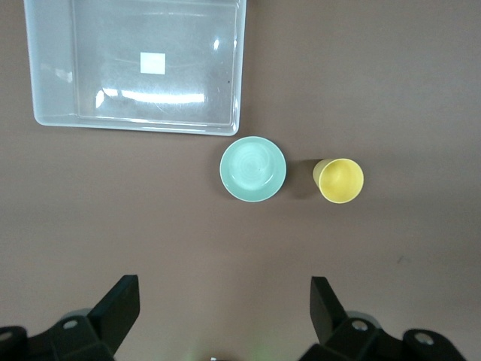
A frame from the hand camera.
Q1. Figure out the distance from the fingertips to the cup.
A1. 0.429 m

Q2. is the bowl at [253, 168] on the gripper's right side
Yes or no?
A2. Yes

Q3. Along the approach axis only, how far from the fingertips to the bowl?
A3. 0.412 m

